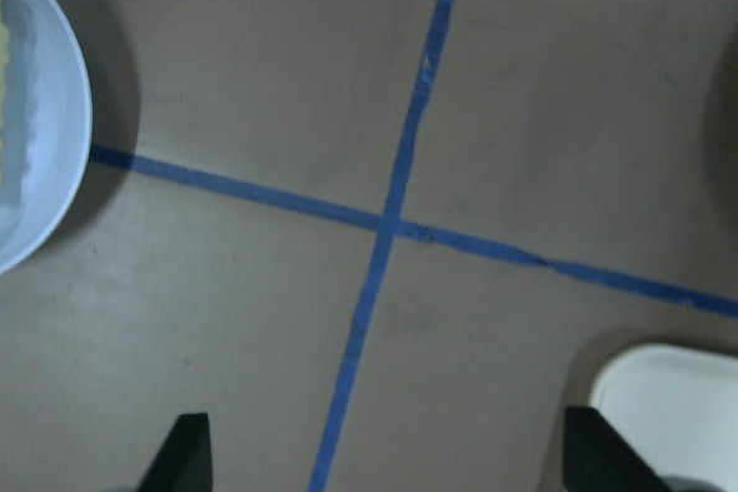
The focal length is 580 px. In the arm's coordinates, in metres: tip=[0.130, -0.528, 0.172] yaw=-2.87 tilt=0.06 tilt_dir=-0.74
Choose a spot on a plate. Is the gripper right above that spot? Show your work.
Plate: at (46, 112)
Spot straight below the gripper: (372, 295)
Gap right in the picture ~ -0.180 m
Gap up in the picture ~ 0.109 m
Picture right, in the arm's axes = (cos(yaw), sin(yaw)) = (cos(-2.87), sin(-2.87)) = (-0.963, -0.268)
Picture up, in the arm's axes = (-sin(yaw), cos(yaw)) = (0.268, -0.963)
Move = gap right * picture right + gap up * picture up = -0.180 * (-0.963, -0.268) + 0.109 * (0.268, -0.963) = (0.203, -0.057) m
Goal = tip + move = (0.130, -0.528) + (0.203, -0.057) = (0.333, -0.585) m
Distance to move = sqrt(0.203**2 + (-0.057)**2) = 0.211 m
Lined up (within 0.02 m)? 0.211 >= 0.02, so no
